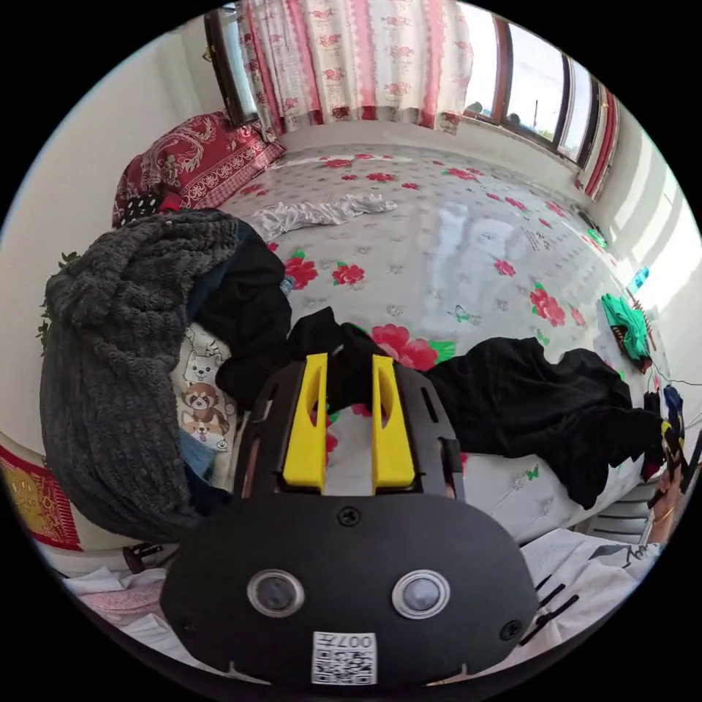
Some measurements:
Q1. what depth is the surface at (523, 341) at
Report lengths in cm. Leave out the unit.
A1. 39

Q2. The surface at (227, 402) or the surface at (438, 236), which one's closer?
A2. surface at (227, 402)

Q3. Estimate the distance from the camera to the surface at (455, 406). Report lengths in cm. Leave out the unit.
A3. 34

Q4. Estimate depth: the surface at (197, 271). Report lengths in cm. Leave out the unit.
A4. 27

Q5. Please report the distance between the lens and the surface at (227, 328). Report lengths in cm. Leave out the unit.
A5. 34

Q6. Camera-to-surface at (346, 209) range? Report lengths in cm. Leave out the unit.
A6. 66

